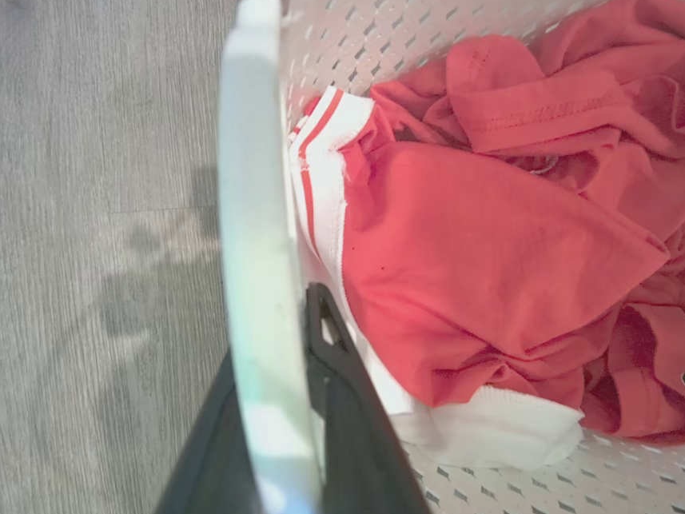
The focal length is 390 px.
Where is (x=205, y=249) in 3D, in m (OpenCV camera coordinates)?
(-0.104, -0.006, 0.292)

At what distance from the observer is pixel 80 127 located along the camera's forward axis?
0.268 meters

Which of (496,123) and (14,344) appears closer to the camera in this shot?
(496,123)

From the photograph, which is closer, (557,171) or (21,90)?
(557,171)

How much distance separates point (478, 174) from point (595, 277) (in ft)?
0.213

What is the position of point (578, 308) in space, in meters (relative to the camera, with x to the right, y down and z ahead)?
(0.098, 0.022, 0.173)

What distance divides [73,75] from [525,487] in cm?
37.6

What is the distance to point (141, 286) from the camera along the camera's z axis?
0.925ft

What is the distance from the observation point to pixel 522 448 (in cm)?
18.3

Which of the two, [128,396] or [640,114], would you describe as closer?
[640,114]

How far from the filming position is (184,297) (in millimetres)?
290

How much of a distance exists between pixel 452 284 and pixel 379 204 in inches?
1.77

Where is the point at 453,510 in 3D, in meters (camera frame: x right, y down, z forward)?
(0.046, 0.105, 0.168)

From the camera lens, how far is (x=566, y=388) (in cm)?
19.0

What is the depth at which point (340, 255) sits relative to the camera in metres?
0.148

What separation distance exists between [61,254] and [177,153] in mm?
114

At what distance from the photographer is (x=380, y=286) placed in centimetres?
16.3

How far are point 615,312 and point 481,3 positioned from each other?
5.81 inches

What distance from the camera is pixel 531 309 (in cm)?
17.2

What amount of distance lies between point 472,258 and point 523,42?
102 millimetres

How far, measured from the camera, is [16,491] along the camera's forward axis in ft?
0.883
